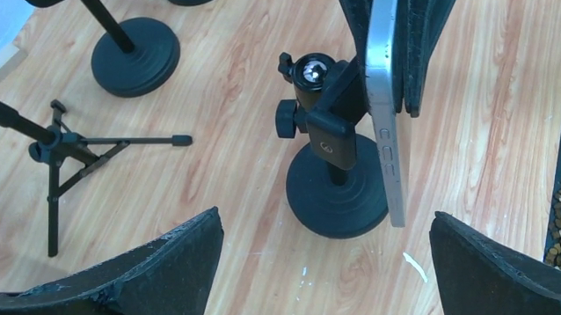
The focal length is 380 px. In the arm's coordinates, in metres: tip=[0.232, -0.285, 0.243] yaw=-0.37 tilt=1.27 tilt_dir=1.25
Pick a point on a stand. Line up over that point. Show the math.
Stand: at (331, 148)
Where the gripper would land: (363, 281)
Offset right in the picture ≈ -0.001 m
Offset up in the picture ≈ 0.040 m
Picture right, in the arm's axes = (cos(yaw), sin(yaw)) = (cos(-0.37), sin(-0.37)) = (0.932, -0.362)
Picture up, in the arm's axes = (-sin(yaw), cos(yaw)) = (0.362, 0.932)
Move = offset right × picture right + offset up × picture up = -0.001 × (0.932, -0.362) + 0.040 × (0.362, 0.932) = (0.014, 0.038) m
Goal = tip + move = (0.232, -0.285) + (0.014, 0.038) = (0.246, -0.247) m
Distance to move = √(0.014² + 0.038²) = 0.040 m
Lined up already (within 0.02 m)? 0.040 ≥ 0.02, so no
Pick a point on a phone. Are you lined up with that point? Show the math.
Phone: at (387, 109)
Where the gripper would land: (363, 281)
Offset right in the picture ≈ 0.026 m
Offset up in the picture ≈ 0.026 m
Picture right, in the arm's axes = (cos(yaw), sin(yaw)) = (cos(-0.37), sin(-0.37)) = (0.932, -0.362)
Picture up, in the arm's axes = (-sin(yaw), cos(yaw)) = (0.362, 0.932)
Move = offset right × picture right + offset up × picture up = 0.026 × (0.932, -0.362) + 0.026 × (0.362, 0.932) = (0.034, 0.015) m
Goal = tip + move = (0.232, -0.285) + (0.034, 0.015) = (0.266, -0.270) m
Distance to move = √(0.034² + 0.015²) = 0.037 m
Lined up (within 0.02 m)? 0.037 ≥ 0.02, so no
